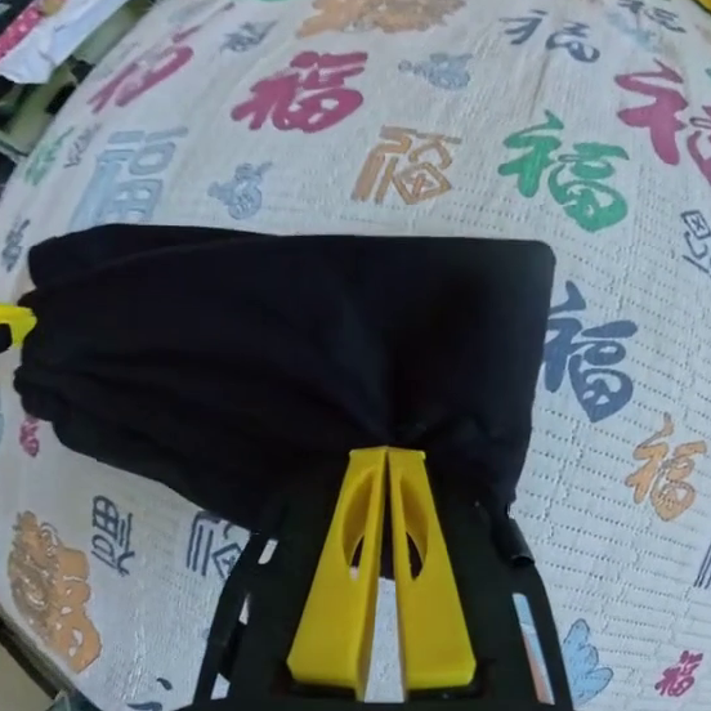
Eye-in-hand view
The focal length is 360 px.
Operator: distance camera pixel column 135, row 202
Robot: 15.0 inches.
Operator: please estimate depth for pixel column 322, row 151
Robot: 13.3 inches.
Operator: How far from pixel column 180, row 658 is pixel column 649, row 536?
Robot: 18.4 inches.
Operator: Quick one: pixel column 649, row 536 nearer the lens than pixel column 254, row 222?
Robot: Yes.
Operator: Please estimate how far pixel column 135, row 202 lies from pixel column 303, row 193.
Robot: 8.5 inches.
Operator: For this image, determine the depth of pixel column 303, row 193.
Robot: 13.0 inches.
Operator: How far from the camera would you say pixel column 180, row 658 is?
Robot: 10.3 inches.
